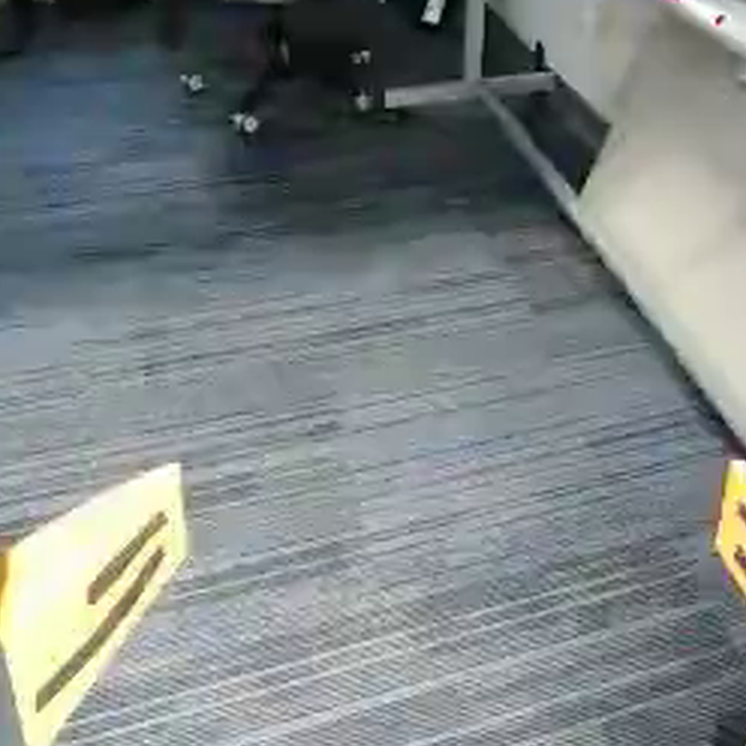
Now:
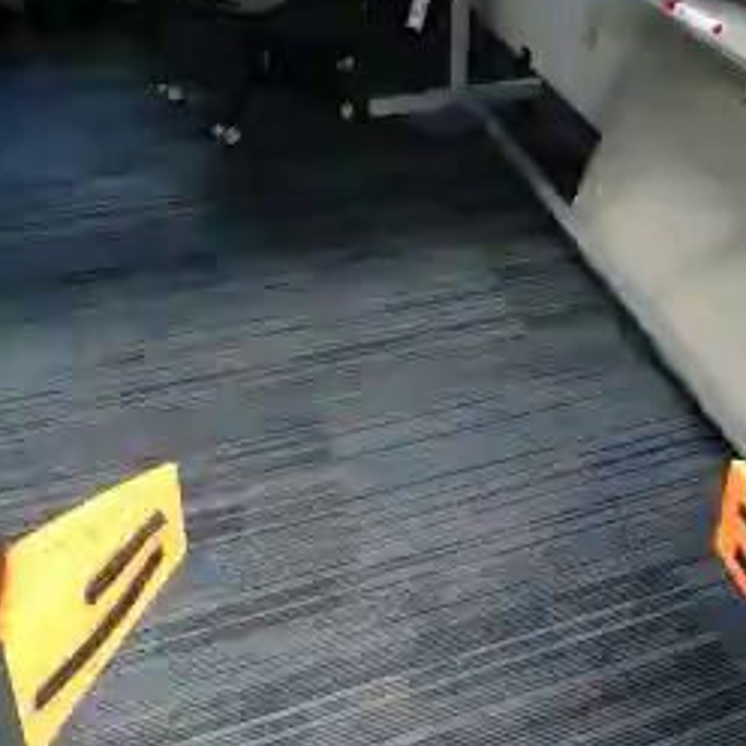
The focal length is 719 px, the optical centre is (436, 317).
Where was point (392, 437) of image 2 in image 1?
[400, 412]
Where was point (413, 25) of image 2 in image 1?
[429, 19]
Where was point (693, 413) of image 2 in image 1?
[694, 396]
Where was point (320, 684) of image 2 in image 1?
[326, 639]
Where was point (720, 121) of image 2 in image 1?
[726, 113]
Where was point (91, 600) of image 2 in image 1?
on the gripper
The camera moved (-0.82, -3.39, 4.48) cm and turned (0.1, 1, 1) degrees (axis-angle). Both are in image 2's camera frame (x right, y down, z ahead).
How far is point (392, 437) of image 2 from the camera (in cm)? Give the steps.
In image 1: (400, 412)
Lens distortion: small
Corrected for the turn = (400, 412) rotated by (-0.1, -1, -1) degrees = (389, 414)
Parallax in y = 414 - 437 = -23 px
Pixels from centre = 414 - 317 = 97 px
Depth = (focal length · move down - pixels from centre · move ahead) / parallax = (719 · (-3.39) - 97 · 4.48) / (-23) = (-2437.41 - 434.56) / (-23) = -2871.97 / (-23) = 124.9 cm
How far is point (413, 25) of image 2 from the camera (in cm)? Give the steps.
In image 1: (429, 19)
Lens distortion: small
Corrected for the turn = (429, 19) rotated by (-0.1, -1, -1) degrees = (411, 21)
Parallax in y = 21 - 25 = -4 px, too small to triangulate
Estimated depth ≈ 265.1 cm
